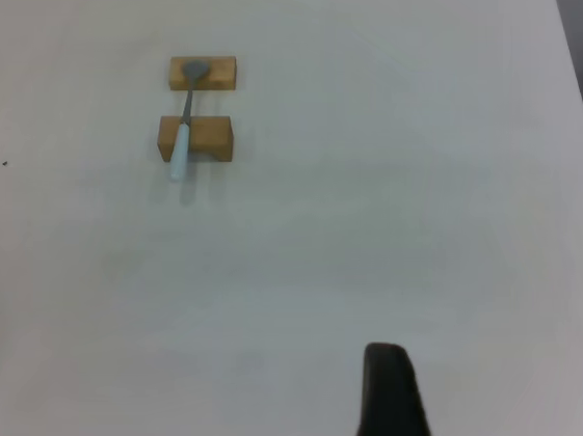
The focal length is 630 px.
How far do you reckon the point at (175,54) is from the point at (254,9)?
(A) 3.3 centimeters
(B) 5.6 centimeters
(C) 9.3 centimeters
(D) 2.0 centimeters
C

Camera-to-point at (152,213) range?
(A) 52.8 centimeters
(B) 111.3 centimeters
A

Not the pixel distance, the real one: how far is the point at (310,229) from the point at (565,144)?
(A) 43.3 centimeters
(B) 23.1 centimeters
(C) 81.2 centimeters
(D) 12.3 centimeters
B

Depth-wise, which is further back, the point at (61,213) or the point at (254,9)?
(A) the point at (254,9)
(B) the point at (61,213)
A

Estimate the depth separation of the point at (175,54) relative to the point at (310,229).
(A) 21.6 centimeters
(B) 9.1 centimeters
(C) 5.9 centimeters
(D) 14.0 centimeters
B

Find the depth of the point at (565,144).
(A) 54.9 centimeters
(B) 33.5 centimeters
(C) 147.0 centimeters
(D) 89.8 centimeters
A

